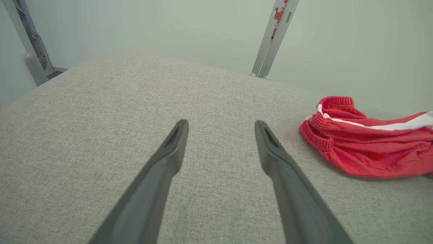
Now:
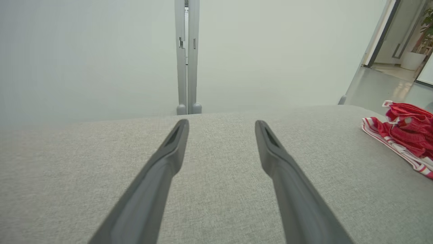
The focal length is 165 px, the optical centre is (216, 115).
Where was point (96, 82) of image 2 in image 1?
[191, 34]
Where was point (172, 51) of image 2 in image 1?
[264, 20]
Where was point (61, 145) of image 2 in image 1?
[179, 71]
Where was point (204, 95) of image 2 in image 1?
[277, 71]
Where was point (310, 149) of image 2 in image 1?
hidden
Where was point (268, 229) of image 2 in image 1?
[336, 175]
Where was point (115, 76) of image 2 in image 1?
[208, 33]
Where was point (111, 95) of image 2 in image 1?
[199, 48]
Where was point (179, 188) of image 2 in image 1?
[268, 125]
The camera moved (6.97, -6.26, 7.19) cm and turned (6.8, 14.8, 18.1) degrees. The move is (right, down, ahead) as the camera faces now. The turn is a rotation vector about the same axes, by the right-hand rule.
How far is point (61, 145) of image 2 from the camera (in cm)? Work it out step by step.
Same point in image 1: (179, 71)
Lens distortion: too large to triangulate
Depth ≈ 26.8 cm
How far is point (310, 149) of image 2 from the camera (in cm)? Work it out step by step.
Same point in image 1: hidden, so can't triangulate
Depth ≈ 30.2 cm
